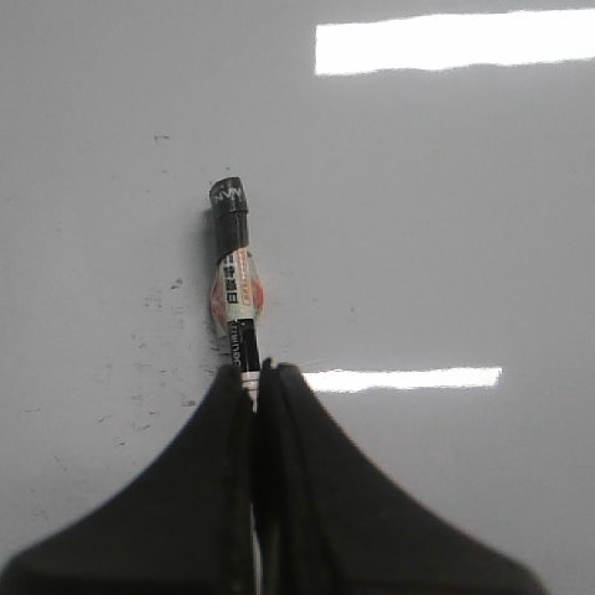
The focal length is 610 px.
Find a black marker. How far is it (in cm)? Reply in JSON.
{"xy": [239, 290], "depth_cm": 32.4}
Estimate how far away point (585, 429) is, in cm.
33.4
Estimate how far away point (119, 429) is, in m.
0.332
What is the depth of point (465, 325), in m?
0.347
